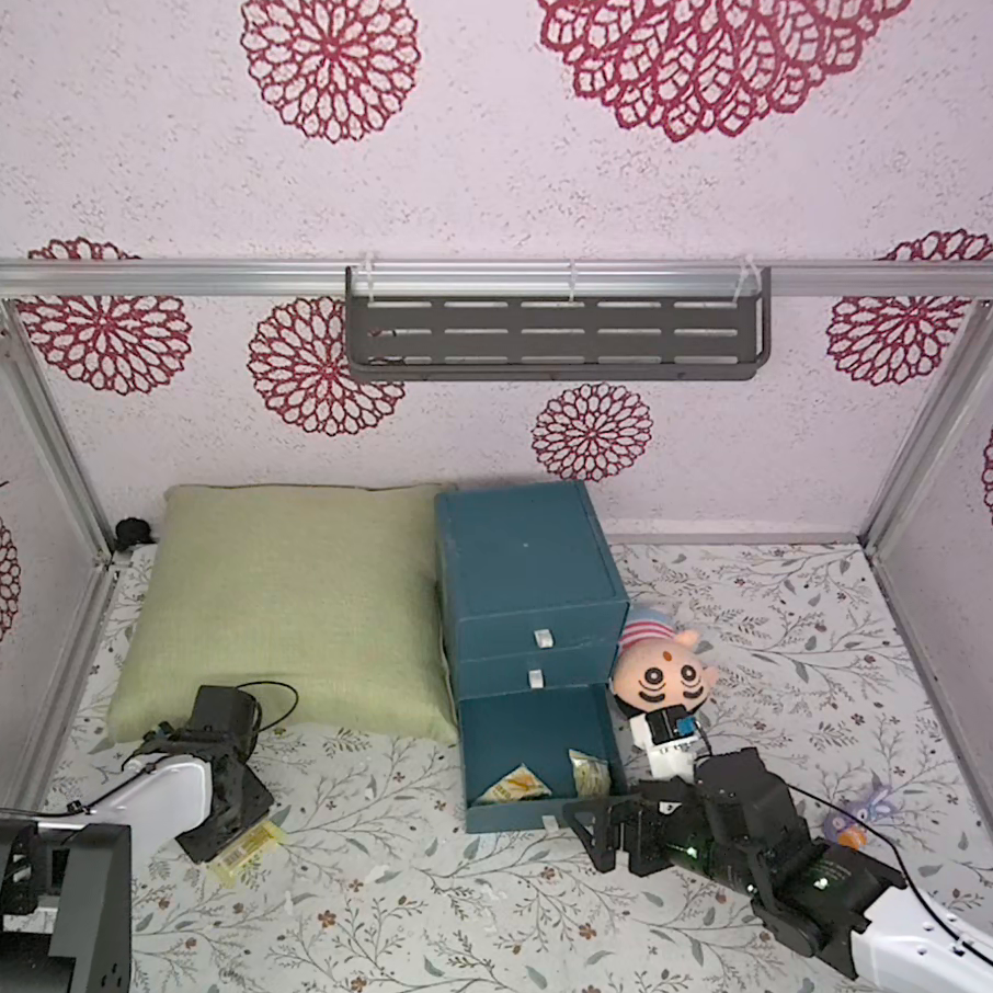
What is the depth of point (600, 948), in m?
0.862
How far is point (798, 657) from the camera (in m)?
1.109
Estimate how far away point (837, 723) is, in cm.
104.0
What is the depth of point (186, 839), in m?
0.841
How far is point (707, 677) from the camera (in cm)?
100.4
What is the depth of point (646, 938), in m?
0.865
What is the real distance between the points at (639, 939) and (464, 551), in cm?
45.9
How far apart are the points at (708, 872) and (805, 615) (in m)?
0.585
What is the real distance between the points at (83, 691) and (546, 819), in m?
0.635
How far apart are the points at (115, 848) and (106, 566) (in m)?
0.873
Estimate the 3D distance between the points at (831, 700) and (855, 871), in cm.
50.4
